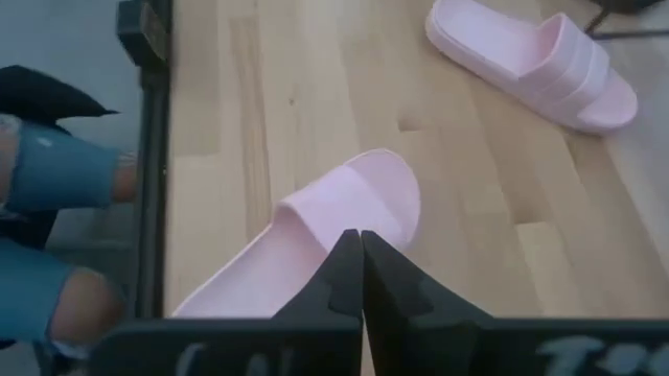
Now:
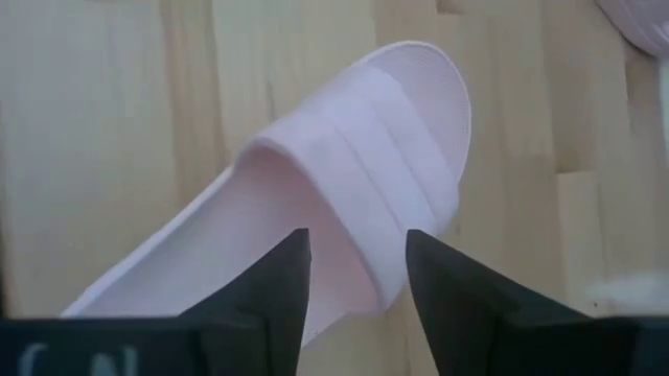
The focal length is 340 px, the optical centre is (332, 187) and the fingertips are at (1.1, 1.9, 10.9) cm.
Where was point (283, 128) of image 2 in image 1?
[295, 196]
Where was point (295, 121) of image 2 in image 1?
[301, 192]
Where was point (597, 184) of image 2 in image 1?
[558, 230]
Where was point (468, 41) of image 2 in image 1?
[425, 144]
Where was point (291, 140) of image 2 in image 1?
[297, 200]
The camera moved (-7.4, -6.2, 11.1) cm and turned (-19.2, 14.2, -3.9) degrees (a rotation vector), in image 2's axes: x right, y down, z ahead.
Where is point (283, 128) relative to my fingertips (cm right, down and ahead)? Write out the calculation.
Same point in image 1: (295, 196)
Lens distortion: small
Without the rotation = (295, 196) rotated by (19.2, -14.2, 3.9) degrees = (204, 69)
Shift in x = 204 - 283 = -79 px
Pixels from centre = 204 - 332 = -128 px
Depth = (focal length · move right - pixels from centre · move ahead) / shift = (340 · (-7.4) - (-128) · 11.1) / (-79) = (-2516 - (-1420.8)) / (-79) = -1095.2 / (-79) = 13.9 cm
Right of the camera = (x - centre x) · depth / focal length = (283 - 332) · 13.9 / 340 = -2.0 cm
Down from the camera = (y - centre y) · depth / focal length = (128 - 187) · 13.9 / 340 = -2.4 cm
Offset = (right, down, depth) - fingertips = (-2.0, -2.4, 13.9) - (1.1, 1.9, 10.9) = (-3.1, -4.3, 3.0) cm
Between the fingers? no
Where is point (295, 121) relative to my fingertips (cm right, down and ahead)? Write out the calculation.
Same point in image 1: (301, 192)
Lens distortion: small
Without the rotation = (301, 192) rotated by (19.2, -14.2, 3.9) degrees = (211, 65)
Shift in x = 211 - 295 = -84 px
Pixels from centre = 211 - 332 = -121 px
Depth = (focal length · move right - pixels from centre · move ahead) / shift = (340 · (-7.4) - (-121) · 11.1) / (-84) = (-2516 - (-1343.1)) / (-84) = -1172.9 / (-84) = 14.0 cm
Right of the camera = (x - centre x) · depth / focal length = (295 - 332) · 14.0 / 340 = -1.5 cm
Down from the camera = (y - centre y) · depth / focal length = (121 - 187) · 14.0 / 340 = -2.7 cm
Offset = (right, down, depth) - fingertips = (-1.5, -2.7, 14.0) - (1.1, 1.9, 10.9) = (-2.6, -4.6, 3.1) cm
Between the fingers? no
